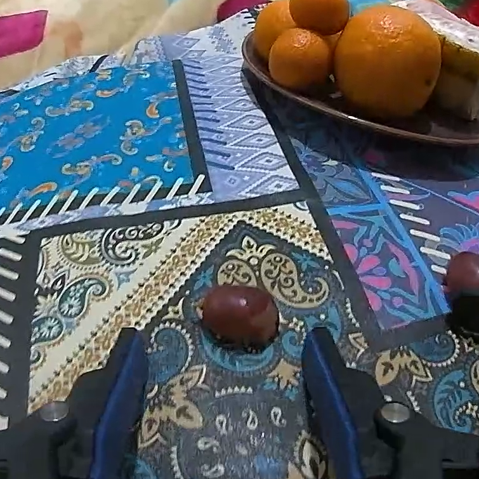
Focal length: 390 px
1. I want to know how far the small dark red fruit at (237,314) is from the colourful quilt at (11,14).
They're about 53.4 cm apart.
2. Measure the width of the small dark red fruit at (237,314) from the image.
I'd estimate 2.5 cm.
